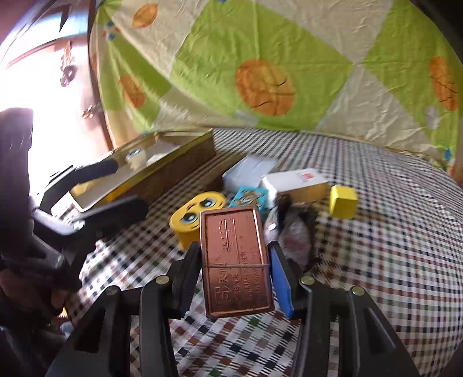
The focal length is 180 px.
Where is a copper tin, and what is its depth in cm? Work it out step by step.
Position in the image: (235, 255)
Opposite edges: (202, 265), (268, 258)
Span in pixels = √((268 − 202)² + (265 − 258)²) = 66 px
Actual span ≈ 4.2 cm
Depth = focal length × actual span / span in pixels = 180 × 4.2 / 66 = 11.5 cm
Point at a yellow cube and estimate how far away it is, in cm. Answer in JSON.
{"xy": [343, 197], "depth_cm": 16.8}
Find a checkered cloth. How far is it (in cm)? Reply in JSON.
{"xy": [372, 246], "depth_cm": 14.1}
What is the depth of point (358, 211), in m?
0.18
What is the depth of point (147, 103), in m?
0.54
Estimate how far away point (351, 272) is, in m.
0.13
